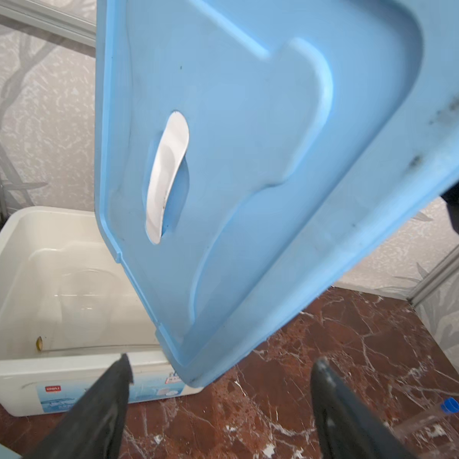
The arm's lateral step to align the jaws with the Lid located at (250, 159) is 1.5 centimeters right.
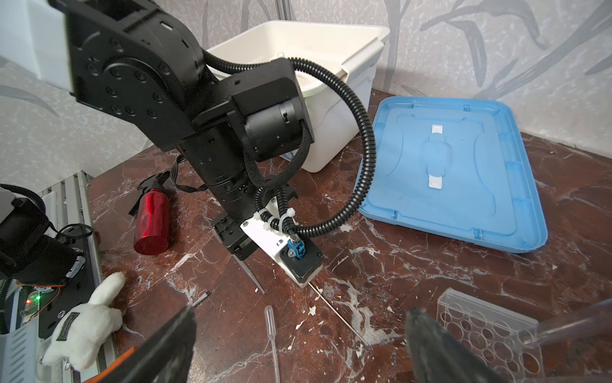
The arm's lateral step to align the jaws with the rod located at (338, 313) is 5.3 centimeters right.
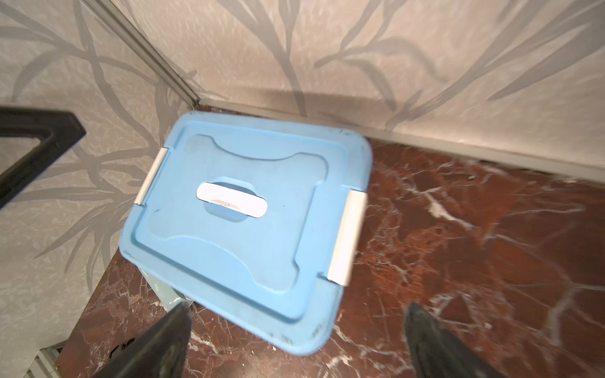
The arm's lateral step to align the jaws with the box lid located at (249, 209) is 5.4 centimeters left.
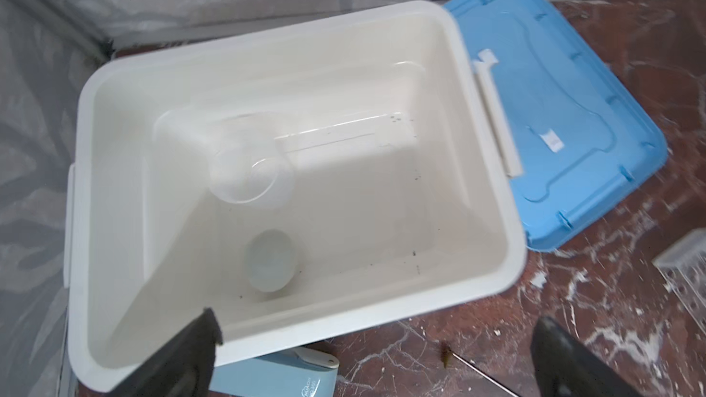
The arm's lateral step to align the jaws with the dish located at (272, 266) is 11.1 centimeters left.
